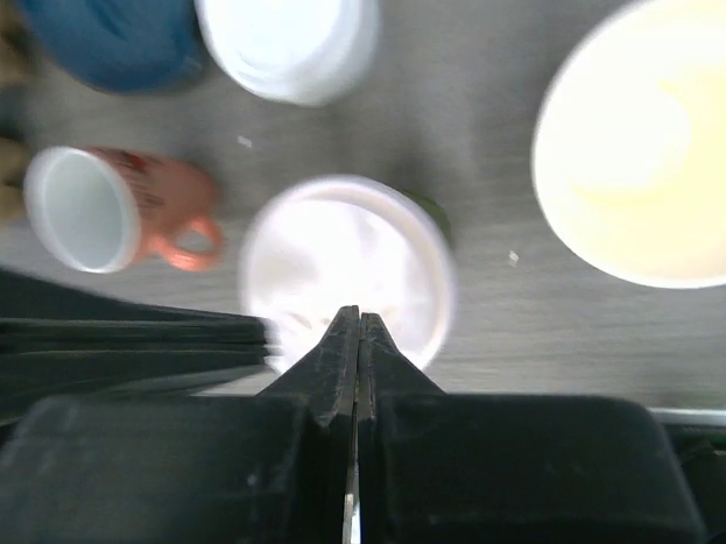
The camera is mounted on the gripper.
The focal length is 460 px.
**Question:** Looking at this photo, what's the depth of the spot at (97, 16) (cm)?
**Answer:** The depth is 28.5 centimetres.

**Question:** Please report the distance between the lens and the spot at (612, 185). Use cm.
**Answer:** Roughly 23.9 centimetres.

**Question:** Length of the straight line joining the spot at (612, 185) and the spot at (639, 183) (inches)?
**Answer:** 0.5 inches

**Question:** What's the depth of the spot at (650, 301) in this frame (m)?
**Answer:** The camera is 0.249 metres from the spot at (650, 301).

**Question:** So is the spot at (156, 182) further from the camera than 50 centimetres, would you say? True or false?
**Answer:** false

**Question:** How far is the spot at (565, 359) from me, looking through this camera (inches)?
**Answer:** Roughly 10.7 inches from the viewpoint.

